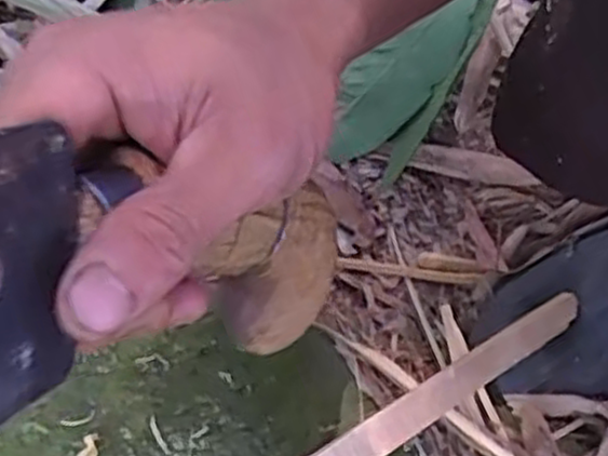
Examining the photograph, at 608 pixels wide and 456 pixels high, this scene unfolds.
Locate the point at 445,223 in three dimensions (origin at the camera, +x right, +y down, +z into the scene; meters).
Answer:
(0.103, -0.004, 0.587)

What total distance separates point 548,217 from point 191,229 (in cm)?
44.1

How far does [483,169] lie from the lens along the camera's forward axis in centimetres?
59.0

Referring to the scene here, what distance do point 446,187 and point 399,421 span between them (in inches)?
8.54

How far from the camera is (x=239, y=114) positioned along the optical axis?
208 millimetres

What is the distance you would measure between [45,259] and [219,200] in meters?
0.043

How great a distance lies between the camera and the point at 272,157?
212mm

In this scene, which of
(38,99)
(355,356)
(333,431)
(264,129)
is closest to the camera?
(38,99)

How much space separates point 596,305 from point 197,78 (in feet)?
1.315

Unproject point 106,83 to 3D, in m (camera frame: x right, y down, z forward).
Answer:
(-0.047, -0.034, 0.193)

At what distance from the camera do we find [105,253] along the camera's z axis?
0.189 meters

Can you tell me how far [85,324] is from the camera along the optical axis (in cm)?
18.7

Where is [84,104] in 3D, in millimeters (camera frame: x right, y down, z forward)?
(-52, -29, 192)

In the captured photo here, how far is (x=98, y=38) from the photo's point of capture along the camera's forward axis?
0.194 metres

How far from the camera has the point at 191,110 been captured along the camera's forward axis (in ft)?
0.668

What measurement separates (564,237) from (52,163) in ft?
1.484

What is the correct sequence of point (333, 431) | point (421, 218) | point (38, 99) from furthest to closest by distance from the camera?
point (421, 218) → point (333, 431) → point (38, 99)

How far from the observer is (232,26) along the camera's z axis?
21.2 centimetres

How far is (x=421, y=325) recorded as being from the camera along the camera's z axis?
0.548m

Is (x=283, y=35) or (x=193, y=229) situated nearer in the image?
(x=193, y=229)

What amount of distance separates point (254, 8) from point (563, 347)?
36.9 cm

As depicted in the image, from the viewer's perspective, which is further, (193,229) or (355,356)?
(355,356)
